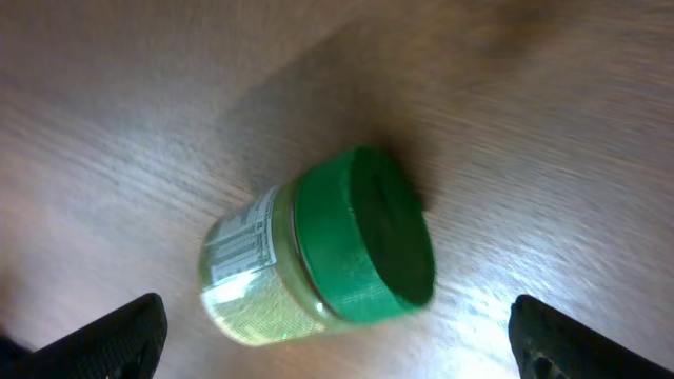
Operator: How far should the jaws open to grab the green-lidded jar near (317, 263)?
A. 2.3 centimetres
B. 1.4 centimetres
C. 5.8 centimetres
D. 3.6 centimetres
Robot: C.
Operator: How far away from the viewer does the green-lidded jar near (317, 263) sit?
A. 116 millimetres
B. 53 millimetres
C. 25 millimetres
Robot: A.
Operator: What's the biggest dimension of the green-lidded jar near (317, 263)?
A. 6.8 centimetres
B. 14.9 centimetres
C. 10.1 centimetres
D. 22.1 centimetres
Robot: C.
